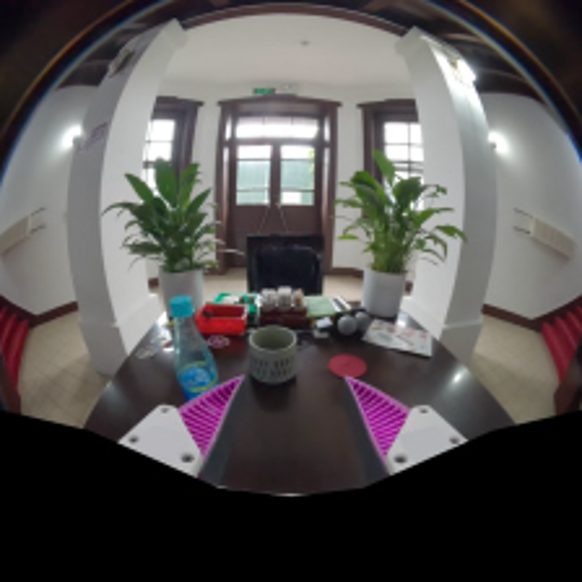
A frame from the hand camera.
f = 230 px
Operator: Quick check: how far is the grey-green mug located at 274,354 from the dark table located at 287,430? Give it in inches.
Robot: 5.6 in.
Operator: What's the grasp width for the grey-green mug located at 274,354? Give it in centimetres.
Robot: 8.5 cm.
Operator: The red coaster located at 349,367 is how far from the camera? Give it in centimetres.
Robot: 49.2 cm.
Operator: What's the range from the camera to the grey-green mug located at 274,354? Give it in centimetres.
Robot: 40.7 cm.
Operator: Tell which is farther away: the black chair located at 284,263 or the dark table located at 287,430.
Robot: The black chair.
